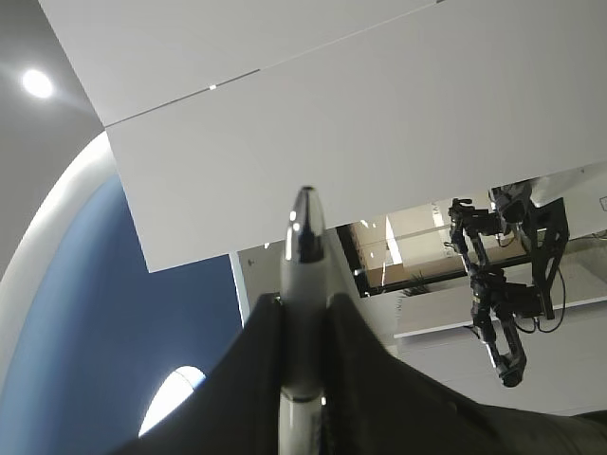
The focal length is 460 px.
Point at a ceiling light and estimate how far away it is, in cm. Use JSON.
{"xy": [38, 82], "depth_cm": 272.0}
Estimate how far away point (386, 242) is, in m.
5.983
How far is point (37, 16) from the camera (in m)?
2.772
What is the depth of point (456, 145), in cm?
106.4
